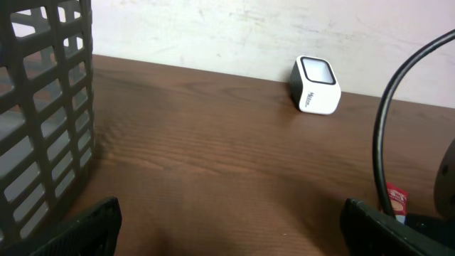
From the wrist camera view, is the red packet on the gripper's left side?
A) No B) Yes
A
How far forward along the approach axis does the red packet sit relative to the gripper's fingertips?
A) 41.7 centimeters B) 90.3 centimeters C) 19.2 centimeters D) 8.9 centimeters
C
